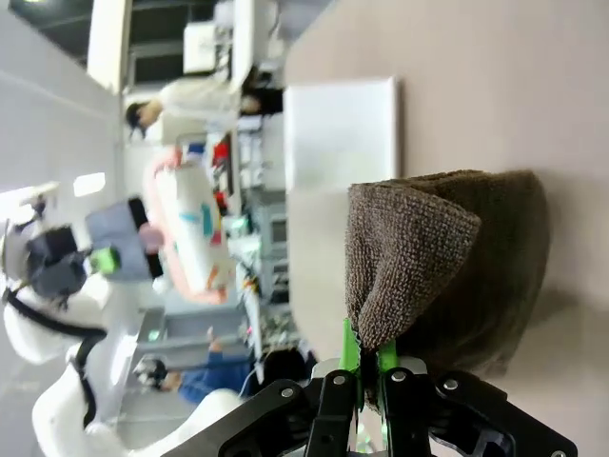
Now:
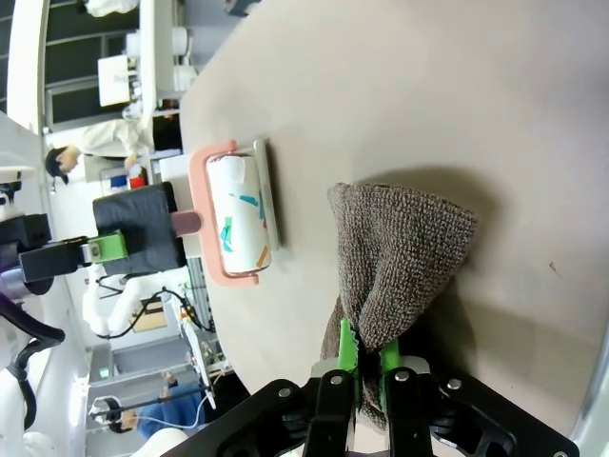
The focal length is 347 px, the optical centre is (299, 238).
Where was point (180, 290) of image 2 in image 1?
[248, 259]
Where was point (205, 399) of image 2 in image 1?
[253, 372]
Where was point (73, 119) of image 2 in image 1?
[156, 80]
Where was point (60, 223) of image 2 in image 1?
[132, 178]
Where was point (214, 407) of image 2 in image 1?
[261, 382]
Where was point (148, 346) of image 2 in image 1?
[203, 312]
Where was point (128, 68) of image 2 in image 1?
[216, 37]
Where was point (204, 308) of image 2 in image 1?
[269, 280]
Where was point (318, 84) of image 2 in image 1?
[466, 26]
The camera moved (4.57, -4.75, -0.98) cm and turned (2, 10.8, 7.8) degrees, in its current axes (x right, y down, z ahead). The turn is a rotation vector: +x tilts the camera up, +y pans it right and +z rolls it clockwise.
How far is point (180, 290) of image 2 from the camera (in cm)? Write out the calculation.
In image 1: (248, 259)
Lens distortion: small
Corrected for the turn = (248, 259) rotated by (-2, -10.8, -7.8) degrees = (183, 284)
Disparity in y = 284 − 290 = -6 px, too small to triangulate
Estimated depth ≈ 195.9 cm
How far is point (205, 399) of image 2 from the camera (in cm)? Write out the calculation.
In image 1: (253, 372)
Lens distortion: too large to triangulate
Estimated depth ≈ 227.1 cm
